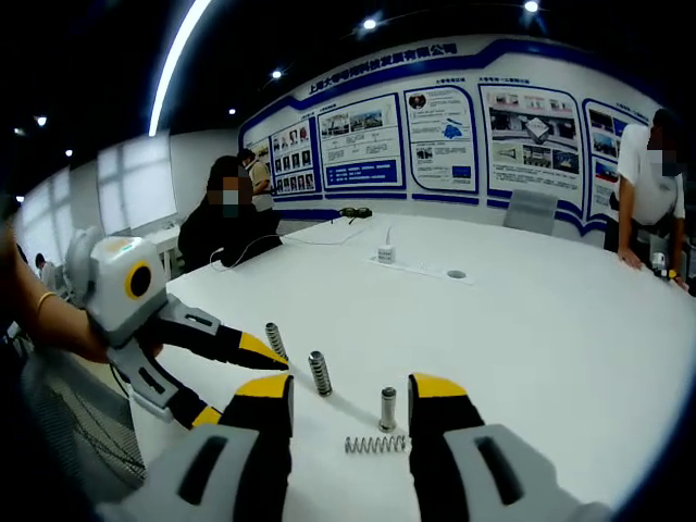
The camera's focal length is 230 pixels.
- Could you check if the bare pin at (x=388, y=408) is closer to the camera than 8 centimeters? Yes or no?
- no
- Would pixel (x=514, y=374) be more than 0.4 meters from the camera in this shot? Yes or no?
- no
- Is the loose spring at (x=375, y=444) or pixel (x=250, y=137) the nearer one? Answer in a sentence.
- Out of the loose spring at (x=375, y=444) and pixel (x=250, y=137), closest to the camera is the loose spring at (x=375, y=444).
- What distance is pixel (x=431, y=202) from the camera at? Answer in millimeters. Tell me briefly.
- Pixel (x=431, y=202) lies at roughly 2137 millimeters from the camera.
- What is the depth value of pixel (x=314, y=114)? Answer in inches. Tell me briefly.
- Looking through the camera, pixel (x=314, y=114) is about 100.0 inches away.
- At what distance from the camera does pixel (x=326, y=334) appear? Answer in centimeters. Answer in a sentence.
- In this image, the depth of pixel (x=326, y=334) is roughly 31.9 centimeters.
